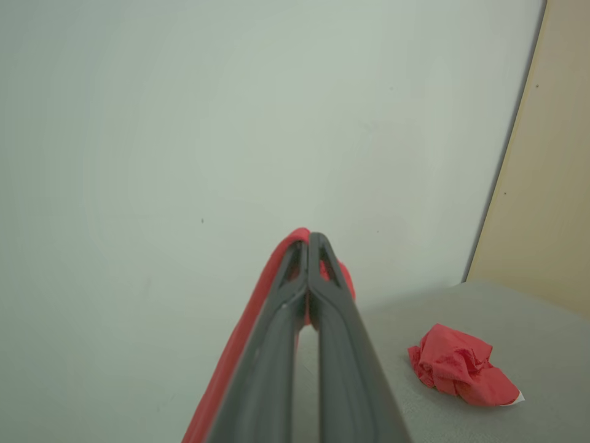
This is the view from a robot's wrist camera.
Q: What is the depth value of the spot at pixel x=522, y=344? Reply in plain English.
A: I'd estimate 28.7 inches.
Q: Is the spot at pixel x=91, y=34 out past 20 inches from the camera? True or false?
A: False
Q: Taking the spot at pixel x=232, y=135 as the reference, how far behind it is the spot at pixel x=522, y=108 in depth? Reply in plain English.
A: About 25.1 inches.
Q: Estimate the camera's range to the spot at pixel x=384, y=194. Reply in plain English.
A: About 33.4 inches from the camera.
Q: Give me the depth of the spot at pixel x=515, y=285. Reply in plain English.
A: Depth: 48.2 inches.
